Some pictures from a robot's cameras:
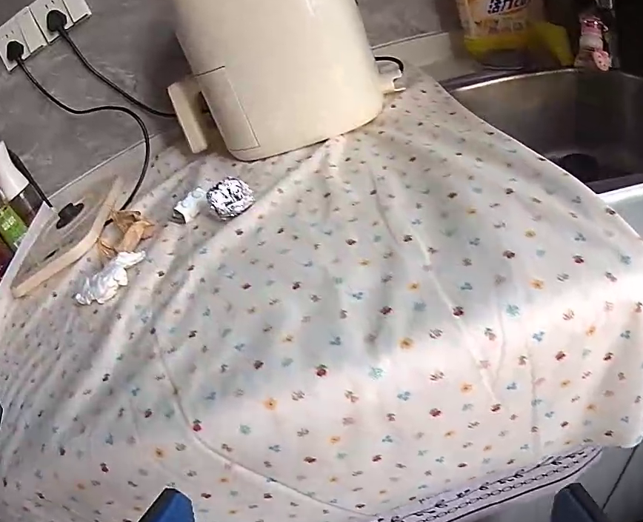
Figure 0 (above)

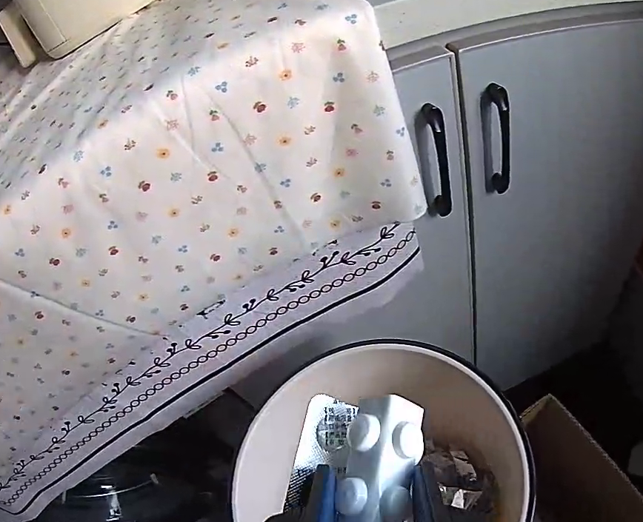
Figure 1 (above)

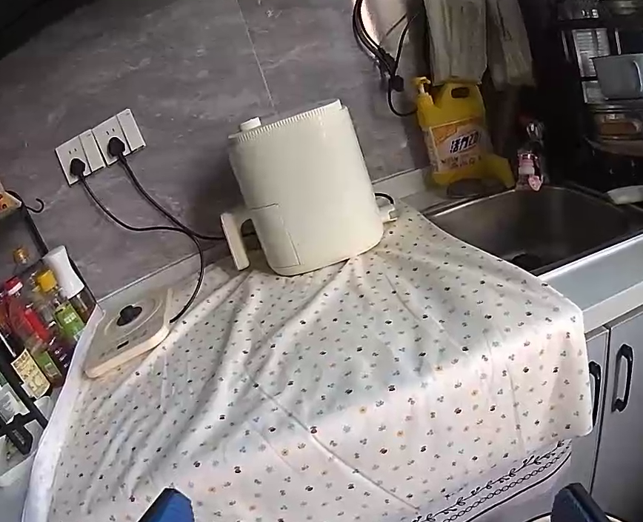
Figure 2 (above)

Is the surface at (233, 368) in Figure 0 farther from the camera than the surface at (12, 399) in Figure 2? Nope
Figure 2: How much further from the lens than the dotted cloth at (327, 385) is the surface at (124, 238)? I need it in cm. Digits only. 41.7
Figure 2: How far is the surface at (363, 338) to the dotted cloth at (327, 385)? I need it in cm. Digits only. 8.3
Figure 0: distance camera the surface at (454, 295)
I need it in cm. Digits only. 27.5
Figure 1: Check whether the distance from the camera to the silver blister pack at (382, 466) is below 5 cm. Nope
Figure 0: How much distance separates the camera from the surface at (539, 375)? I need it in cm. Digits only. 26.3
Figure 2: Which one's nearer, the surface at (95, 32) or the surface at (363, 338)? surface at (363, 338)
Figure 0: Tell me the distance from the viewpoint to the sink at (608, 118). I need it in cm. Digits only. 55.2
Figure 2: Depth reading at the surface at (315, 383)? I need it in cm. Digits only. 49.4
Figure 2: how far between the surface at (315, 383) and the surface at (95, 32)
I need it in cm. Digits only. 79.8
